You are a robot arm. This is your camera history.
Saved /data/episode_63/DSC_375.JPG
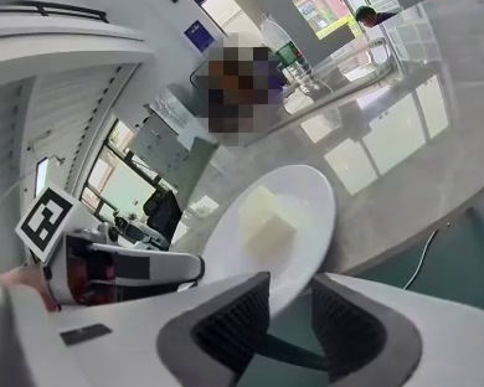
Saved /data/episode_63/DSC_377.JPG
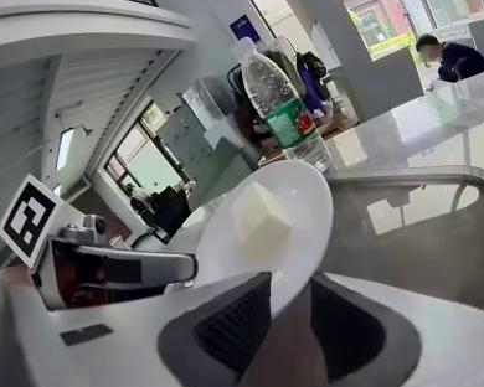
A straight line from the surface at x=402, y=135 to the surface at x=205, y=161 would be 3.14 m long.
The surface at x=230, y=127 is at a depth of 2.62 m.
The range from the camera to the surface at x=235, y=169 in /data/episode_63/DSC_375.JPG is 0.37 m.
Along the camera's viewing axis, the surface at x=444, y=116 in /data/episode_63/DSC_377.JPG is 0.16 m out.
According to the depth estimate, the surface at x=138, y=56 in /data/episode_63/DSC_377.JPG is 2.47 m from the camera.
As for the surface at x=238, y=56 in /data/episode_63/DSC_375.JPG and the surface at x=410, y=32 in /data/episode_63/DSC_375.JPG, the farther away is the surface at x=238, y=56 in /data/episode_63/DSC_375.JPG.
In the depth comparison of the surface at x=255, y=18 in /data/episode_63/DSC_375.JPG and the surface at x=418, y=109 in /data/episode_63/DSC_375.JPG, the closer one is the surface at x=418, y=109 in /data/episode_63/DSC_375.JPG.
